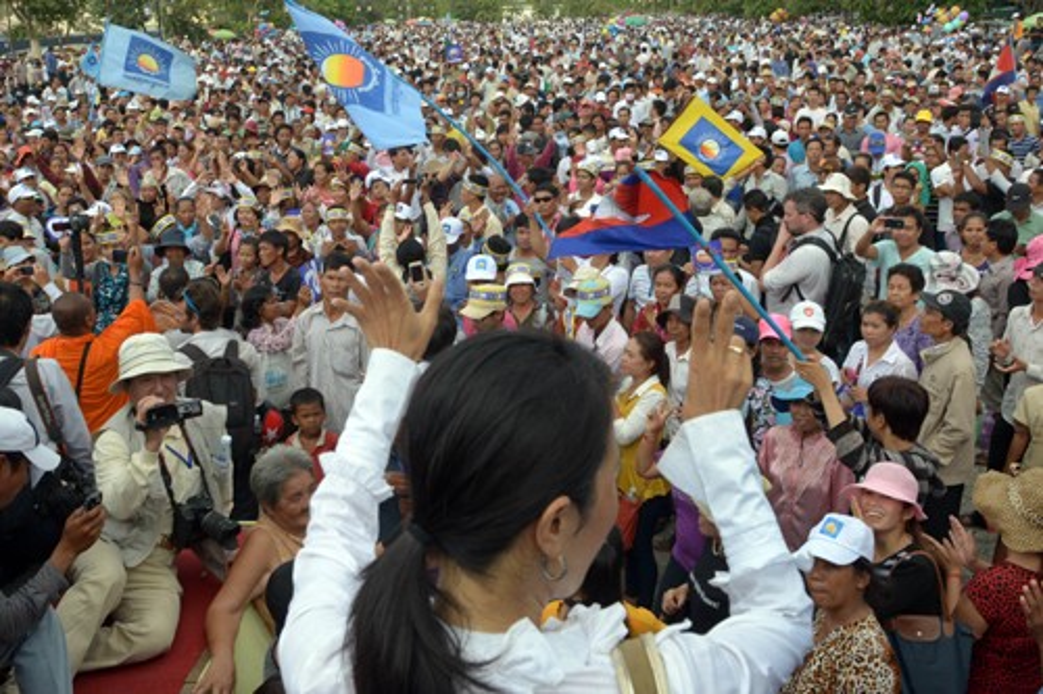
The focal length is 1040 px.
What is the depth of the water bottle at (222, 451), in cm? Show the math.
Endpoints: (222, 433), (224, 469)
True size: about 14.5 cm
Apparent size = sqrt((224 - 222)^2 + (469 - 433)^2) = 36 px
Depth = focal length * true size / apparent size = 1040 * 14.5 / 36 = 418.9 cm
